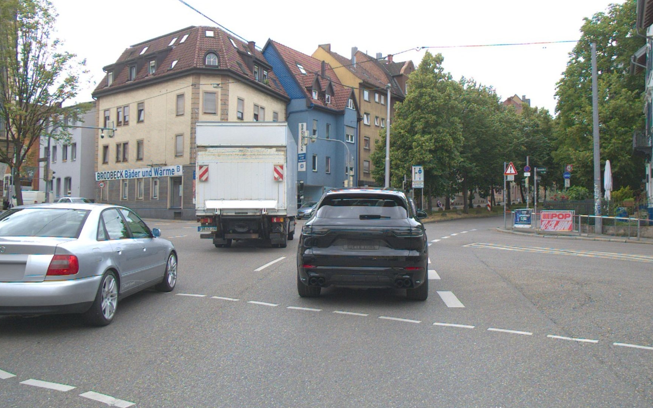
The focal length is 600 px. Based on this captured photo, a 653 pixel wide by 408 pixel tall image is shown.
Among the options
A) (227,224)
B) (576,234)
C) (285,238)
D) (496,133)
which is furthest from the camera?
(496,133)

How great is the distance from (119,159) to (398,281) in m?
51.8

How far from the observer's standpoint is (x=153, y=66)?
5257 cm

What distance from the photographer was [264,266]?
13330 millimetres

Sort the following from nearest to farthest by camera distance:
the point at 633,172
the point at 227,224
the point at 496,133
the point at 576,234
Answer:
1. the point at 227,224
2. the point at 576,234
3. the point at 633,172
4. the point at 496,133

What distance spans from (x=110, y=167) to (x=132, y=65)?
9.31 m

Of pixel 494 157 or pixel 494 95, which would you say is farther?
pixel 494 95

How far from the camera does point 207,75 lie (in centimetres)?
4850

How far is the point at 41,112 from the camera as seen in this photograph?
96.5ft

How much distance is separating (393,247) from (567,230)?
22737 mm

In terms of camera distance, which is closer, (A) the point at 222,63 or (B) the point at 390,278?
(B) the point at 390,278

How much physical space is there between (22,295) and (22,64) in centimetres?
2732

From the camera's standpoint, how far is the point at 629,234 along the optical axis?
94.3 feet

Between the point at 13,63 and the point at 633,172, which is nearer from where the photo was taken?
the point at 13,63

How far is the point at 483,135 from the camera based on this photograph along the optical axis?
5680 cm

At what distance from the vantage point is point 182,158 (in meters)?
49.1

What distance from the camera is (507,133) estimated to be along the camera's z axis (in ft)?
176

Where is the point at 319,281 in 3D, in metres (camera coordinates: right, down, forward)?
(-0.10, 1.02, 8.30)

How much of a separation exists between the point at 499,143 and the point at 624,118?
10.2m

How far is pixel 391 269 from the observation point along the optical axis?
319 inches

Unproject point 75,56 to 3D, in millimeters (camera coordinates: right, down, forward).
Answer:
(-11878, -6679, 28713)

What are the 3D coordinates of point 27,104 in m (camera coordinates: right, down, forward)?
(-14.45, -4.58, 29.43)

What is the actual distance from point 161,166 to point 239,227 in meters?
36.4
